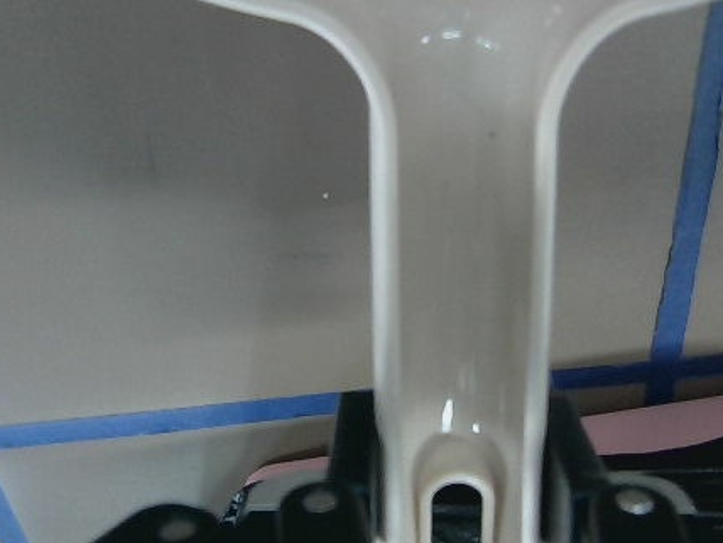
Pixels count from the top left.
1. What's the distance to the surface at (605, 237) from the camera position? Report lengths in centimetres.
Maybe 22.2 cm.
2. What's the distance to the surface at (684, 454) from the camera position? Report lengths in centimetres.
Maybe 23.3 cm.
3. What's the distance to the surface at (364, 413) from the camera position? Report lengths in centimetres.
Maybe 14.3 cm.
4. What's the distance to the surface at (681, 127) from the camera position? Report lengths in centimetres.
Maybe 20.9 cm.
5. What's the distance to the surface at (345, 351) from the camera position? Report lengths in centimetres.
Maybe 23.5 cm.
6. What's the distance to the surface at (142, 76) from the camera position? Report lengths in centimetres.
Maybe 19.3 cm.
